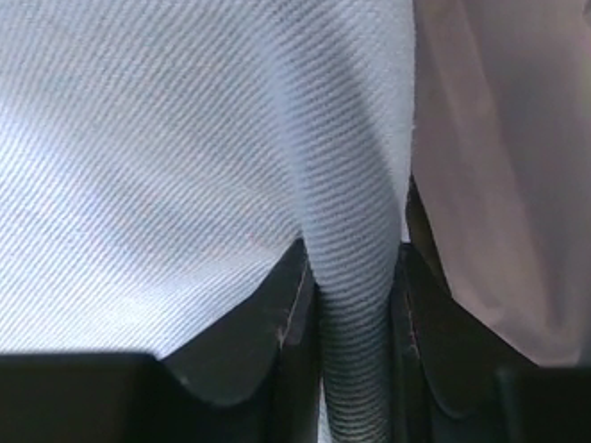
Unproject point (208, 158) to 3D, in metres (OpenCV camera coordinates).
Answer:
(-0.019, -0.014, 0.155)

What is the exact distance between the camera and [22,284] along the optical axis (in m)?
0.177

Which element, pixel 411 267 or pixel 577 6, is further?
pixel 577 6

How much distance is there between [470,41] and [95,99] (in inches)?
5.51

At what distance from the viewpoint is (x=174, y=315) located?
0.171m

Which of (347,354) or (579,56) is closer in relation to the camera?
(347,354)

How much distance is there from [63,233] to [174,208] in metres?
0.028

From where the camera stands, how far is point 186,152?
156mm

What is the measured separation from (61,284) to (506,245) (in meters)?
0.169

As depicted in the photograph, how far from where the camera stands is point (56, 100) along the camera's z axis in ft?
0.518

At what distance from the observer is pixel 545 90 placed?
0.825 feet

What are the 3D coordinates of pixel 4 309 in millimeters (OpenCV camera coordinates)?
(-71, 21, 180)

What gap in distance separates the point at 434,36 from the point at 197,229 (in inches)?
4.87

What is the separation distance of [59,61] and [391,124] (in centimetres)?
7.4

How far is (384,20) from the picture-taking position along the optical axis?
5.29 inches

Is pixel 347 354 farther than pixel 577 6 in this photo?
No

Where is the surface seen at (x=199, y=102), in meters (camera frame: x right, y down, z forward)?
(-0.020, -0.025, 0.151)

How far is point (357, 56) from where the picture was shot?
13.2cm

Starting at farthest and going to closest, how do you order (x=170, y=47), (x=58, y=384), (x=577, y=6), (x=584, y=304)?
(x=584, y=304) → (x=577, y=6) → (x=170, y=47) → (x=58, y=384)

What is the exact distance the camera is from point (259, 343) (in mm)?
92

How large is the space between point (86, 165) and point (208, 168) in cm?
2.8

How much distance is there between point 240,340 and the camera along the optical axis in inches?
3.66

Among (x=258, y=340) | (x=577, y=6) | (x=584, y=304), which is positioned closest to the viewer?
(x=258, y=340)
